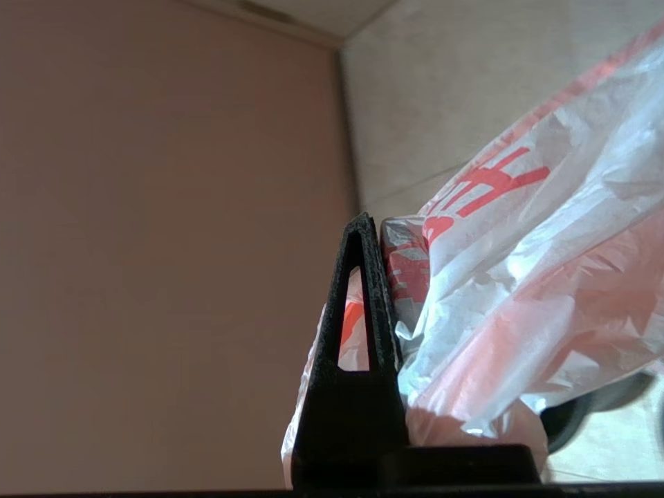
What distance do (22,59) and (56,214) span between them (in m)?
0.297

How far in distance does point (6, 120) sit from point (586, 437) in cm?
113.2

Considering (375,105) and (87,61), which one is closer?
(87,61)

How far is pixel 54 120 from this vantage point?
0.838 meters

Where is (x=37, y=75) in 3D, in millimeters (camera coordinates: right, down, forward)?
(-544, -321, 837)

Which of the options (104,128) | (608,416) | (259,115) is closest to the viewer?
(608,416)

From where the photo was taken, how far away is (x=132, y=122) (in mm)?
919

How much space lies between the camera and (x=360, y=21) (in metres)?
1.159

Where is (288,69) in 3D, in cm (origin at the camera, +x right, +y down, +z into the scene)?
(-11.2, -46.6, 116.7)

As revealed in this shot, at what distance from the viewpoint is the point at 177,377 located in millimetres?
872

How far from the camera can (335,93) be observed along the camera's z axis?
123.9 centimetres

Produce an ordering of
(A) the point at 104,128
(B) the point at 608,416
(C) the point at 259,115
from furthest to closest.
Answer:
(C) the point at 259,115 → (A) the point at 104,128 → (B) the point at 608,416

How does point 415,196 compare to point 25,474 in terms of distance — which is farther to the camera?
point 415,196

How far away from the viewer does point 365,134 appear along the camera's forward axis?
1199mm

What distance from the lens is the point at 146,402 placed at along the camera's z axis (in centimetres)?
83.1

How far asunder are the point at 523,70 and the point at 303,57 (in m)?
0.602

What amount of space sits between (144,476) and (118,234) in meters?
0.445

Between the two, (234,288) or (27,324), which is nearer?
(27,324)

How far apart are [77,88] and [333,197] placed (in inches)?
23.71

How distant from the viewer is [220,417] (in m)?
0.904

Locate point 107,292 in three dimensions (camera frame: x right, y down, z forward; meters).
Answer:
(-0.411, 0.080, 0.830)

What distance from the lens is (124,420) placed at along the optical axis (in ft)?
2.639

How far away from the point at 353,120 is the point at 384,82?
0.143 m
